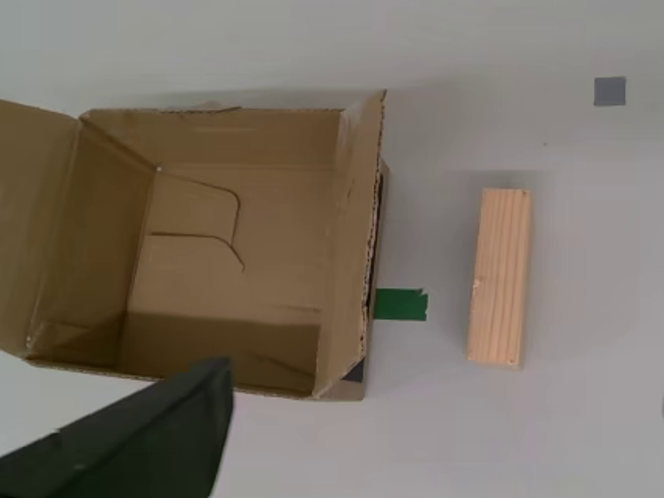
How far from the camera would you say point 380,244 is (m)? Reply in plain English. Point 380,244 has a depth from the camera of 0.511 metres.
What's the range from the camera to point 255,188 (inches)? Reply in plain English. The estimated depth of point 255,188 from the camera is 21.8 inches.
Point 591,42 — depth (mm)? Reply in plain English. Point 591,42 sits 491 millimetres from the camera.
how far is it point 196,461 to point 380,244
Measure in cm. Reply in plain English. The direct distance between point 196,461 and point 380,244 works out to 42.5 centimetres.
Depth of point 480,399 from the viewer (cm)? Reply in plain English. The z-distance from the camera to point 480,399 is 45.0 centimetres.
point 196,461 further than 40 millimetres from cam Yes
